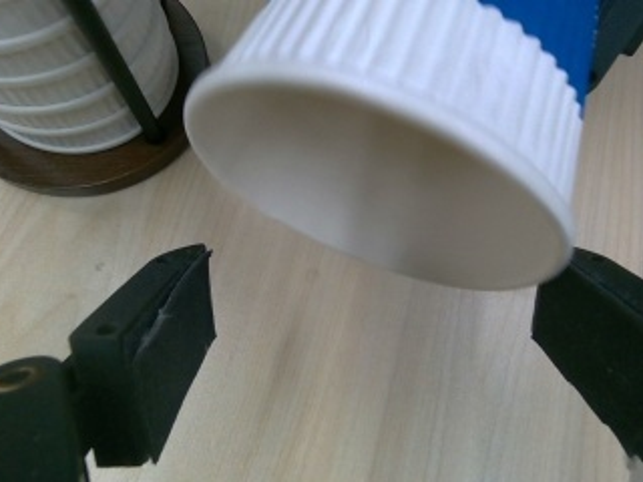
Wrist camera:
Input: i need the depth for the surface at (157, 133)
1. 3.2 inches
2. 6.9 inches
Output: 2.
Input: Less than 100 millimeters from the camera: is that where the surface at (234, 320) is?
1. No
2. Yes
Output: 1.
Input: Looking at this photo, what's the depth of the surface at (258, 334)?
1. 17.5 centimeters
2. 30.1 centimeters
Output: 1.
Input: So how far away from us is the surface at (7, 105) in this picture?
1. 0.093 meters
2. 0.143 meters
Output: 2.
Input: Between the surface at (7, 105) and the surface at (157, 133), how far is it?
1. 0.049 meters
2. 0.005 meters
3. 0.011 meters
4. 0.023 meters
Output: 1.
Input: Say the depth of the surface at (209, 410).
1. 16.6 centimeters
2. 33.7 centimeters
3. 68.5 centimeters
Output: 1.
